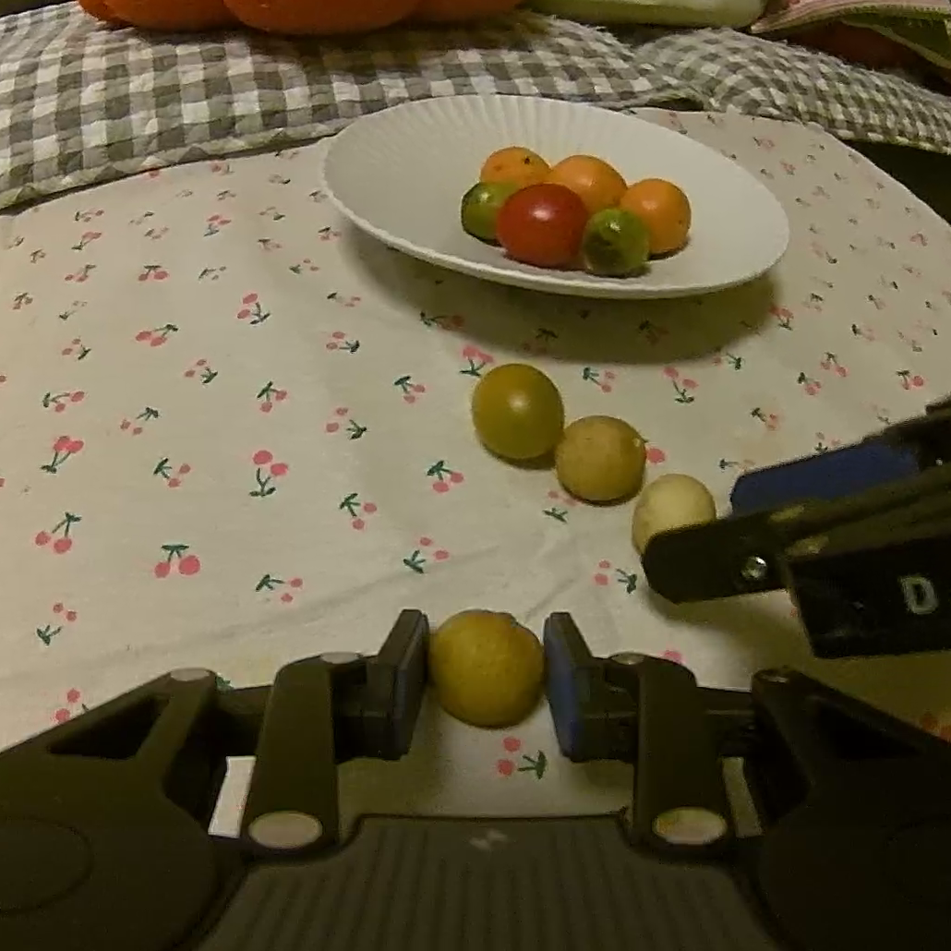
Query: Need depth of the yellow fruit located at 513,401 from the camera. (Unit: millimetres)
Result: Somewhere near 206 mm.
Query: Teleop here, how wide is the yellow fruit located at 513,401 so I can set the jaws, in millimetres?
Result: My estimate is 28 mm.
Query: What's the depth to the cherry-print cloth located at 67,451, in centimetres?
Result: About 20.3 cm from the camera.
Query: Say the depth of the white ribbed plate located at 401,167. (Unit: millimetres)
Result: Depth: 305 mm.
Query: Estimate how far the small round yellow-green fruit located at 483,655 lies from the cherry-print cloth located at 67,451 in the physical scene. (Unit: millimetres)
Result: It's about 161 mm.
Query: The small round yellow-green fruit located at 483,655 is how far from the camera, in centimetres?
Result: 14.2 cm or so.
